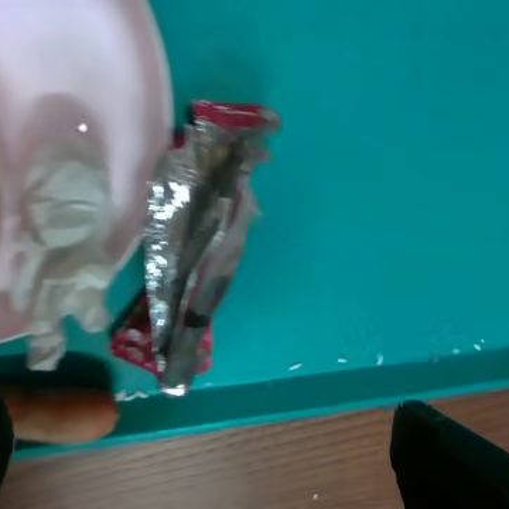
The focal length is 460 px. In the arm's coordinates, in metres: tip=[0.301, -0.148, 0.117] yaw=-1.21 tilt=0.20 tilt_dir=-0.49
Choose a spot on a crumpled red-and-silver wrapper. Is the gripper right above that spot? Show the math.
Crumpled red-and-silver wrapper: at (195, 255)
Going straight down, the gripper lands at: (165, 269)
Gap right in the picture: about 0.011 m
Gap up in the picture: about 0.009 m
Picture right, in the arm's axes = (cos(yaw), sin(yaw)) = (cos(-1.21), sin(-1.21)) = (0.353, -0.936)
Picture up, in the arm's axes = (-sin(yaw), cos(yaw)) = (0.936, 0.353)
Move = gap right * picture right + gap up * picture up = 0.011 * (0.353, -0.936) + 0.009 * (0.936, 0.353) = (0.012, -0.007) m
New position = tip + move = (0.301, -0.148) + (0.012, -0.007) = (0.313, -0.155) m
Length of the move = sqrt(0.012^2 + (-0.007)^2) = 0.014 m
Lined up (within 0.02 m)? 0.014 < 0.02, so yes
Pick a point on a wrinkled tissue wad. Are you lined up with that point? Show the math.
Wrinkled tissue wad: at (64, 241)
Going straight down, the gripper lands at: (165, 269)
Gap right in the picture: about -0.037 m
Gap up in the picture: about 0.014 m
Picture right, in the arm's axes = (cos(yaw), sin(yaw)) = (cos(-1.21), sin(-1.21)) = (0.353, -0.936)
Picture up, in the arm's axes = (-sin(yaw), cos(yaw)) = (0.936, 0.353)
Move = gap right * picture right + gap up * picture up = -0.037 * (0.353, -0.936) + 0.014 * (0.936, 0.353) = (0.000, 0.040) m
New position = tip + move = (0.301, -0.148) + (0.000, 0.040) = (0.301, -0.108) m
Length of the move = sqrt(0.000^2 + 0.040^2) = 0.040 m
Lined up (within 0.02 m)? 0.040 >= 0.02, so no
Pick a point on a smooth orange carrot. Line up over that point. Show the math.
Smooth orange carrot: at (48, 414)
Going straight down, the gripper lands at: (165, 269)
Gap right in the picture: about -0.053 m
Gap up in the picture: about -0.071 m
Picture right, in the arm's axes = (cos(yaw), sin(yaw)) = (cos(-1.21), sin(-1.21)) = (0.353, -0.936)
Picture up, in the arm's axes = (-sin(yaw), cos(yaw)) = (0.936, 0.353)
Move = gap right * picture right + gap up * picture up = -0.053 * (0.353, -0.936) + (-0.071) * (0.936, 0.353) = (-0.085, 0.025) m
New position = tip + move = (0.301, -0.148) + (-0.085, 0.025) = (0.216, -0.123) m
Length of the move = sqrt((-0.085)^2 + 0.025^2) = 0.089 m
Lined up before the move (within 0.02 m)? 0.089 >= 0.02, so no
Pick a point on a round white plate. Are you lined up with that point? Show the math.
Round white plate: at (34, 58)
Going straight down, the gripper lands at: (165, 269)
Gap right in the picture: about -0.047 m
Gap up in the picture: about 0.079 m
Picture right, in the arm's axes = (cos(yaw), sin(yaw)) = (cos(-1.21), sin(-1.21)) = (0.353, -0.936)
Picture up, in the arm's axes = (-sin(yaw), cos(yaw)) = (0.936, 0.353)
Move = gap right * picture right + gap up * picture up = -0.047 * (0.353, -0.936) + 0.079 * (0.936, 0.353) = (0.057, 0.072) m
New position = tip + move = (0.301, -0.148) + (0.057, 0.072) = (0.358, -0.076) m
Length of the move = sqrt(0.057^2 + 0.072^2) = 0.092 m
Lined up (within 0.02 m)? 0.092 >= 0.02, so no
